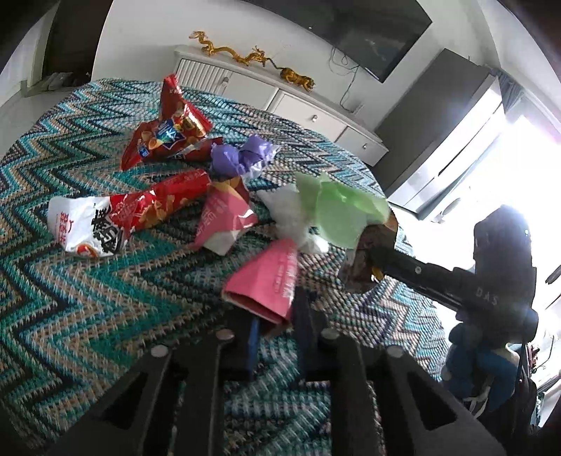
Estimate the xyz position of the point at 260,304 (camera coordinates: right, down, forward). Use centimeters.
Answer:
(-0.8, 3.2, 9.7)

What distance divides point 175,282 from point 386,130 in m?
2.18

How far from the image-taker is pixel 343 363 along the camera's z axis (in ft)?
0.20

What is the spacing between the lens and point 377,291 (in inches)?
8.06

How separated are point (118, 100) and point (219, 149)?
0.19 m

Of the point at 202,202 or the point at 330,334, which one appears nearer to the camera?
the point at 330,334

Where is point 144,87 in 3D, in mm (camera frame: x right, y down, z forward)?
(-199, -221, 218)

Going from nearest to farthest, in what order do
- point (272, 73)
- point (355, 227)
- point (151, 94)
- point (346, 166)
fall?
point (355, 227)
point (151, 94)
point (346, 166)
point (272, 73)

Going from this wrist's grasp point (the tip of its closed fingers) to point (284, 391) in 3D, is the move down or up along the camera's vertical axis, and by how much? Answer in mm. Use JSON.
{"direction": "down", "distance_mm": 60}

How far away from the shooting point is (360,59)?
108.9 centimetres

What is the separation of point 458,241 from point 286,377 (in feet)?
13.18

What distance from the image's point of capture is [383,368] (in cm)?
6.2

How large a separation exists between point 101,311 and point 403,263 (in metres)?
0.20

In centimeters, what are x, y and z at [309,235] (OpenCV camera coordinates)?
(2.5, 0.0, 16.8)

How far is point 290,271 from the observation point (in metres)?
0.12

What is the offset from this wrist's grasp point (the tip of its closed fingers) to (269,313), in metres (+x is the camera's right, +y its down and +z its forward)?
(-0.004, 0.001, -0.035)

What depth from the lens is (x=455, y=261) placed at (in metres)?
2.39

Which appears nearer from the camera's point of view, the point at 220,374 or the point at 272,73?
the point at 220,374

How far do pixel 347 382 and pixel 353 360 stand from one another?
0.036 ft

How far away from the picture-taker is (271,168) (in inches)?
9.33

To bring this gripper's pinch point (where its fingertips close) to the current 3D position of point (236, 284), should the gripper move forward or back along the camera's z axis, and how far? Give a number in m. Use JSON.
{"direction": "back", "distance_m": 0.032}

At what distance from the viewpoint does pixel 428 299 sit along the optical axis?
25.9 cm

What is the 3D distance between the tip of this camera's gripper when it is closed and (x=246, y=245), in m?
0.05

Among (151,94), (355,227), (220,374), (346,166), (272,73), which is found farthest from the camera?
(272,73)

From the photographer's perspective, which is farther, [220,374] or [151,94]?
[151,94]

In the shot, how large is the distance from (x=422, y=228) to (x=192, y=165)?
2636 mm

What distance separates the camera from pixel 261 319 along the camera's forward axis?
0.10 meters
